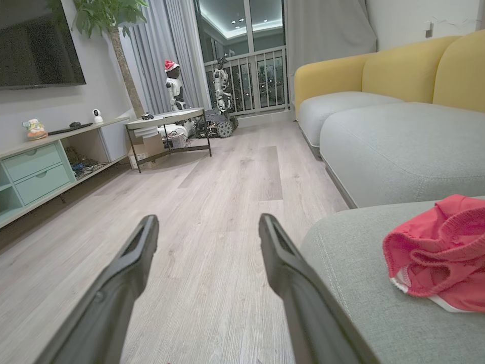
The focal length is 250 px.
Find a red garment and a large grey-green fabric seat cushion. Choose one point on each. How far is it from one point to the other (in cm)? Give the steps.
Red garment: pixel (457, 252), depth ≈ 24.4 cm
Large grey-green fabric seat cushion: pixel (415, 332), depth ≈ 25.1 cm
Difference across the image ≈ 9.3 cm
Depth difference = 25.1 - 24.4 = 0.7 cm
Total distance = sqrt(difference across the image^2 + depth difference^2) = sqrt(9.3^2 + 0.7^2) = 9.3 cm
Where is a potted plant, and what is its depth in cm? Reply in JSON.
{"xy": [102, 14], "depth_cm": 247.5}
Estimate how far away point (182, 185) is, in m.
1.816
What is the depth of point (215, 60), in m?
3.603
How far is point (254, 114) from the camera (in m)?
3.761
